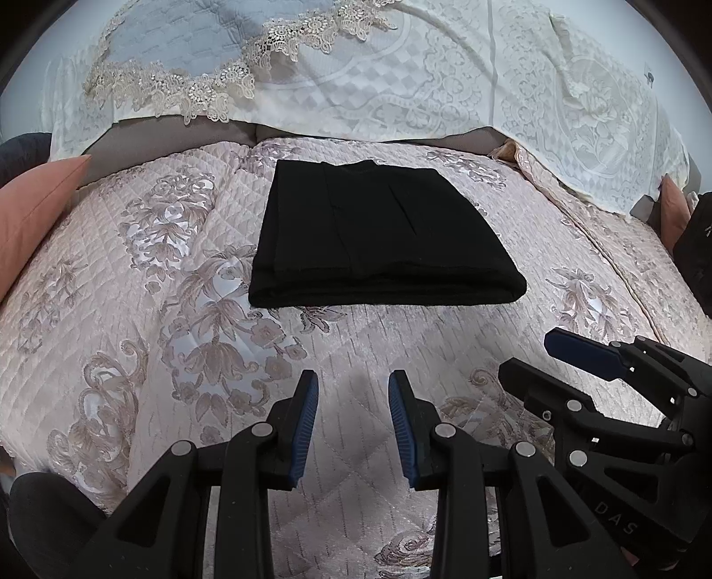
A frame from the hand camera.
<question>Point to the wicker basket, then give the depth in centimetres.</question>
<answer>not in frame</answer>
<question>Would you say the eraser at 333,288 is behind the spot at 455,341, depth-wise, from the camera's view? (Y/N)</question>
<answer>eraser not visible</answer>
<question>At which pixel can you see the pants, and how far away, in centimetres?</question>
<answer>383,236, 20.5cm</answer>
